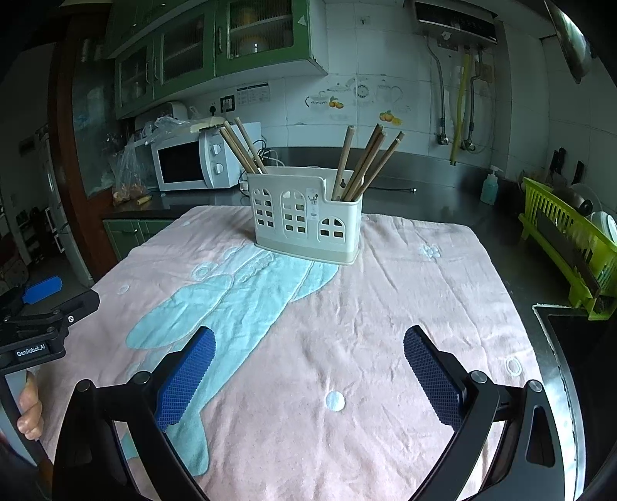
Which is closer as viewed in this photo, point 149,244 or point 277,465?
point 277,465

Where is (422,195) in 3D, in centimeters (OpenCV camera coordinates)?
(41.7, -24.4, 77.1)

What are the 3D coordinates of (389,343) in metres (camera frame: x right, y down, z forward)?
(0.094, 0.093, 0.251)

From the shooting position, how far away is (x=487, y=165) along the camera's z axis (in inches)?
31.17

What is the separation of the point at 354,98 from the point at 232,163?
23.33 inches

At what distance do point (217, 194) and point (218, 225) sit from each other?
354 mm

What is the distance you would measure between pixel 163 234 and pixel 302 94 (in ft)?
2.776

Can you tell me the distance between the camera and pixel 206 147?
0.740 metres

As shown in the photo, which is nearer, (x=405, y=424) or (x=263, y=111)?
(x=405, y=424)

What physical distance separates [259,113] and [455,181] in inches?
38.33

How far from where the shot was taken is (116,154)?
879mm

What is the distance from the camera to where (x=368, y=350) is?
0.807 feet

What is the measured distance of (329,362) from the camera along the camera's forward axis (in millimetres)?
237

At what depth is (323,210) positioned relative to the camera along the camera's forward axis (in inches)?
13.73

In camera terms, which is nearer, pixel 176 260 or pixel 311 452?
pixel 311 452

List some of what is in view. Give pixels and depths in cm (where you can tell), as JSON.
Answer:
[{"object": "soap bottle", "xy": [490, 187], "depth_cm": 70.8}, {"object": "lime dish rack", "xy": [567, 239]}, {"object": "pink towel", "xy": [405, 301], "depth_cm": 30.7}, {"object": "cream utensil holder", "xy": [307, 216], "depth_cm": 36.5}]

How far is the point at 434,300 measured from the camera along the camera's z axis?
0.994ft

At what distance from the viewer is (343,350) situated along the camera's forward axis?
24.9 centimetres
